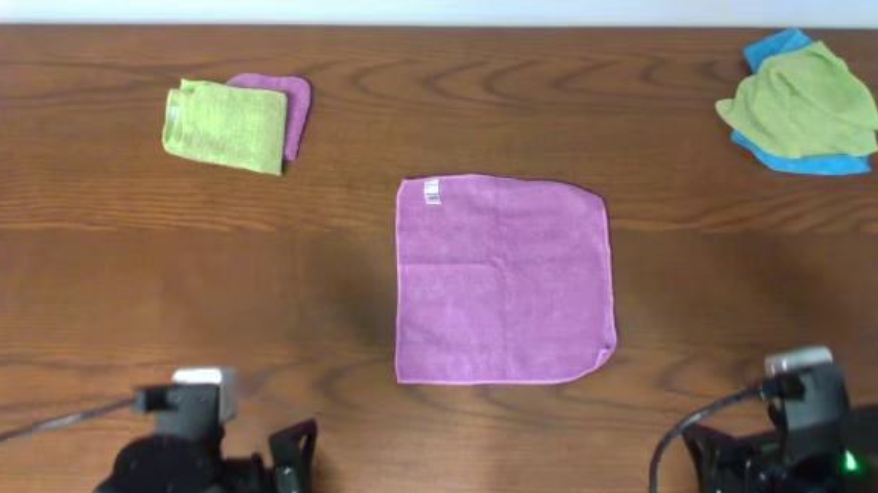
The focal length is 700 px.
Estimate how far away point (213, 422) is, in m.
0.618
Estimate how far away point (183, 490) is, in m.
0.403
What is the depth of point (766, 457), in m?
0.505
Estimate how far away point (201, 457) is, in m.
0.430
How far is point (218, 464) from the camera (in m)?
0.430
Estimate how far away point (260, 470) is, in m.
0.514
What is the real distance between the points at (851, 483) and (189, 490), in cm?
39.4
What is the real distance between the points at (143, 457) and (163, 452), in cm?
1.2
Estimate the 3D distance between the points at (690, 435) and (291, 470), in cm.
32.9
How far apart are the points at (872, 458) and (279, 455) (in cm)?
40.6
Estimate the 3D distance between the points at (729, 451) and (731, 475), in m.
0.022
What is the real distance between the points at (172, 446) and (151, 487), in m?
0.035
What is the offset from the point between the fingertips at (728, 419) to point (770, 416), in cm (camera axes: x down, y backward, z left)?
-0.1, -0.8, -4.1
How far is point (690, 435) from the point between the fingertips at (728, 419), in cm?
4.8
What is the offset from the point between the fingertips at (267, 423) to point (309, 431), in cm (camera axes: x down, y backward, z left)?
-0.1, 3.4, -4.6
